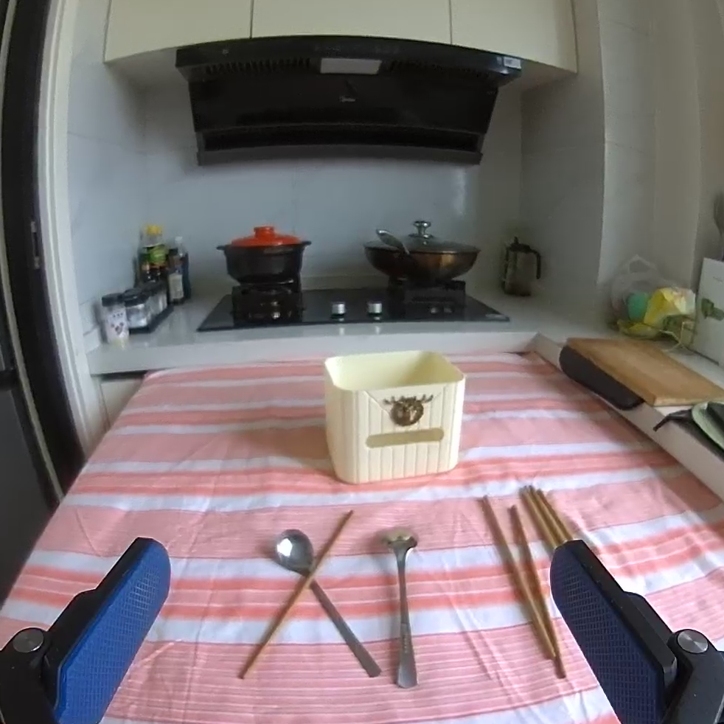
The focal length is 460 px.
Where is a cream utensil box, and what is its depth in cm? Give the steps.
Pixel: (391, 406)
Edges: (326, 420), (462, 413)
Size in pixels = sqrt((462 - 326)^2 + (420 - 413)^2) = 136 px
True size ≈ 16.5 cm
Distance = focal length * true size / size in pixels = 460 * 16.5 / 136 = 55.8 cm
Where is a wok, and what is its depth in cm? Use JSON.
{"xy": [425, 259], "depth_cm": 108.0}
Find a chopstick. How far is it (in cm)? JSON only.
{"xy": [346, 516], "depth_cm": 50.1}
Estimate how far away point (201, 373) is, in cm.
89.6
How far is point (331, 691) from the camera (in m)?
0.30
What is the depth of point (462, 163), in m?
1.34
